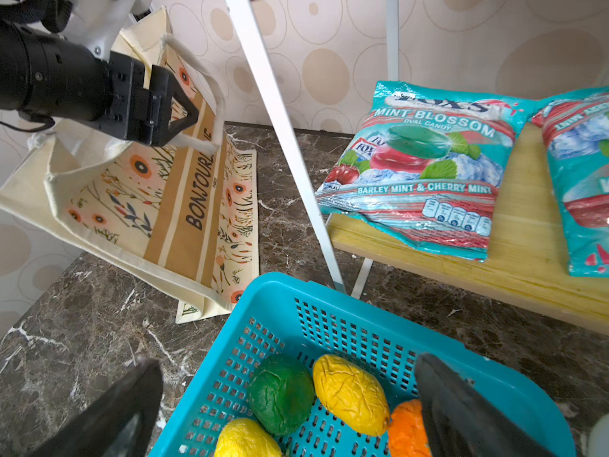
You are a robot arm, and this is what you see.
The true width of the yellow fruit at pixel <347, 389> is five centimetres.
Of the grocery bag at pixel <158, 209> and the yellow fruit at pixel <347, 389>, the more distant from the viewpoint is the grocery bag.
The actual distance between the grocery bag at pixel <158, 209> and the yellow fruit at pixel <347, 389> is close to twenty-nine centimetres.
